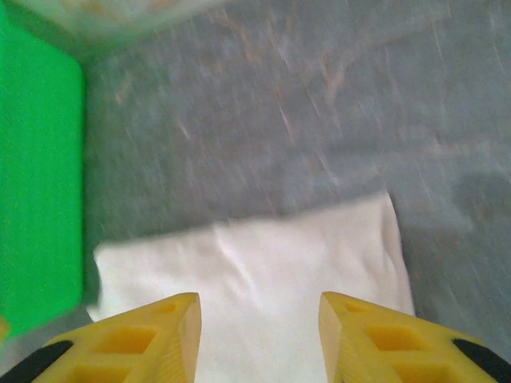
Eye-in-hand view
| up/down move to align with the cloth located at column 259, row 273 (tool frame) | 6.2 cm down |
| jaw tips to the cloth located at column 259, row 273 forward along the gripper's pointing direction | 8.6 cm |
